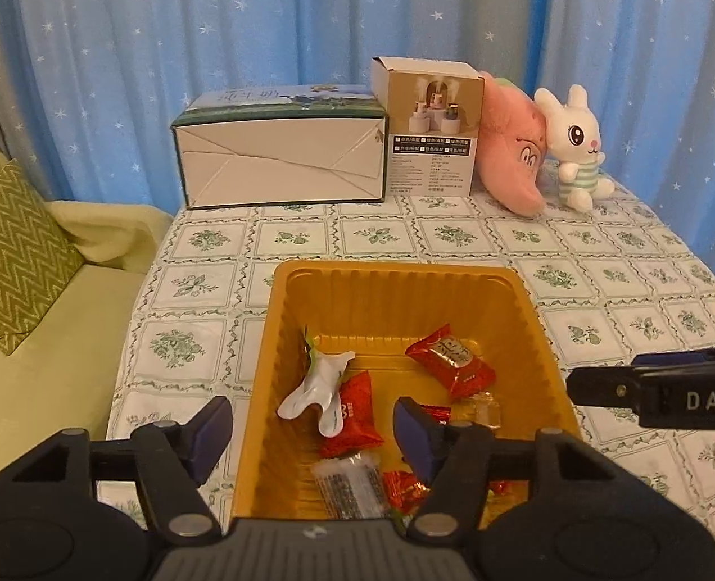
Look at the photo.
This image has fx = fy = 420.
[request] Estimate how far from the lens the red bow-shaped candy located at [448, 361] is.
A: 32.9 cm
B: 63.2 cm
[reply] A
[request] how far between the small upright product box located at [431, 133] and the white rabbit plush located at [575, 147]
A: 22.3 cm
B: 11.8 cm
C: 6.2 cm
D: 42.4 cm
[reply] A
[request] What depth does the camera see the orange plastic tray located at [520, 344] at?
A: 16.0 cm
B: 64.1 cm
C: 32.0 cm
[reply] C
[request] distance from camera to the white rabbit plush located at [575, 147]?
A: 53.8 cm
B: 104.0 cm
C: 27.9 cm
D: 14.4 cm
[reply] A
